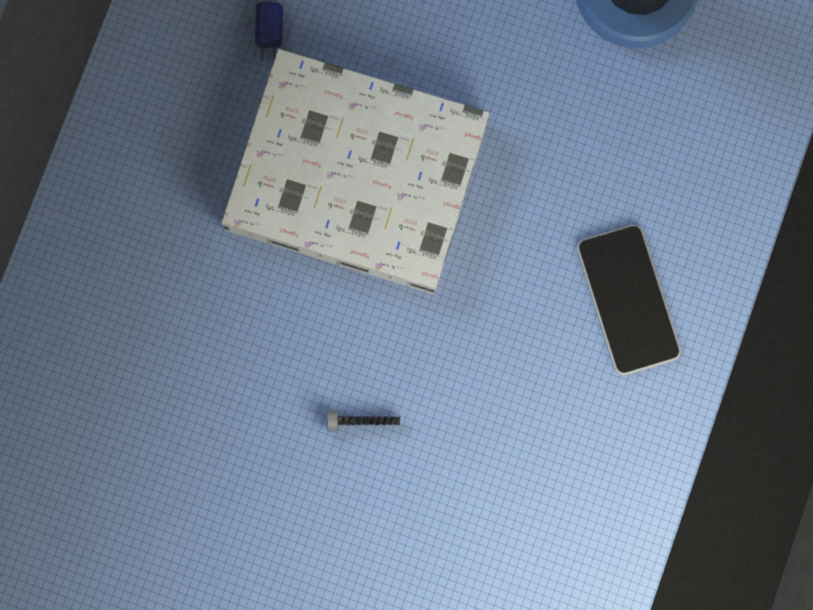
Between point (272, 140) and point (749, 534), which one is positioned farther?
point (749, 534)

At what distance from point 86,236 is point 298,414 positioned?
0.945 feet

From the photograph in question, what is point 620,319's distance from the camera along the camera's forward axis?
77.26 inches

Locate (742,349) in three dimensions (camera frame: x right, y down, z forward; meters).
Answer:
(0.507, 0.066, 2.889)

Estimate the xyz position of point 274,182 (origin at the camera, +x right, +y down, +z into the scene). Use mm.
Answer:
(-134, -124, 1939)

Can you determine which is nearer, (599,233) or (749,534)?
(599,233)

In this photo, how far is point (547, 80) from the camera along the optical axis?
200.4cm

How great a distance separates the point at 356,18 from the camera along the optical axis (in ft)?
6.602

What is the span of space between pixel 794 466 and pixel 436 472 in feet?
3.513

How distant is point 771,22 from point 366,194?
1.537 feet

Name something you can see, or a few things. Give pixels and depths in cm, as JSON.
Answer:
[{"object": "phone", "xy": [628, 299], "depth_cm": 196.5}, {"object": "box", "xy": [356, 171], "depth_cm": 194.1}]

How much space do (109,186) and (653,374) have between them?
59.4 centimetres

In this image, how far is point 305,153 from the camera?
1.943 metres

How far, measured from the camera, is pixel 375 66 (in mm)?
2006

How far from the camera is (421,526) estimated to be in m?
1.943

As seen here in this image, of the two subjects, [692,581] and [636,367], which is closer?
[636,367]

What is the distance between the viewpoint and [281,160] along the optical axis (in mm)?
1942

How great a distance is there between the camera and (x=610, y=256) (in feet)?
6.467
